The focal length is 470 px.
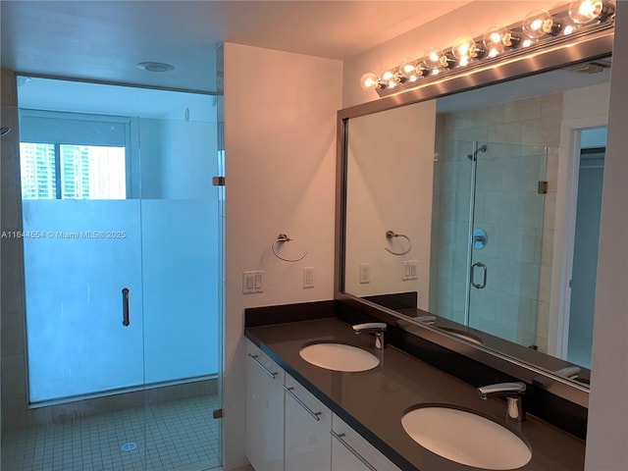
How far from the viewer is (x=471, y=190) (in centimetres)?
203

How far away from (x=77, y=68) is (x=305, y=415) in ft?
7.66

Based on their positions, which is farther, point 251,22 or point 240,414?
point 240,414

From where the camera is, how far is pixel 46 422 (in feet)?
9.68

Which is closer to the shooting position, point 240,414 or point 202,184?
point 240,414

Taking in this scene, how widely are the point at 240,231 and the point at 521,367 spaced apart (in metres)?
1.45

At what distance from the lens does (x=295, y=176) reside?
2.56m

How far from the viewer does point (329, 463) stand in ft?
5.64

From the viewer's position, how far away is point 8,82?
2859 millimetres

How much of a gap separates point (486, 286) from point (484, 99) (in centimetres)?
75

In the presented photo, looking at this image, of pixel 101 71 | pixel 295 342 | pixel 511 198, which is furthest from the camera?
pixel 101 71

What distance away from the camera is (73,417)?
118 inches

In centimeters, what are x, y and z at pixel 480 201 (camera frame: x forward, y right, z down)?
(199, 70, -14)

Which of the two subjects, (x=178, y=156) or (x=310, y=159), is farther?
(x=178, y=156)

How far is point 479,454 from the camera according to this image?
4.92ft

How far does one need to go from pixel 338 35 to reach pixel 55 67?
1712mm

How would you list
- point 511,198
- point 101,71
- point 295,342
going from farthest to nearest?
point 101,71
point 295,342
point 511,198

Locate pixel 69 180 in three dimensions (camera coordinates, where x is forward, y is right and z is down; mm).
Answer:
(2816, -1453, -329)

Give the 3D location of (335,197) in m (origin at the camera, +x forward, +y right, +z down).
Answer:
(2.69, 0.12, -0.21)

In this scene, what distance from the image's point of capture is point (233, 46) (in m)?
2.32

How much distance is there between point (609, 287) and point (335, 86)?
2134 millimetres

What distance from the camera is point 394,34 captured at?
217cm

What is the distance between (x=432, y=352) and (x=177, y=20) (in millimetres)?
1762
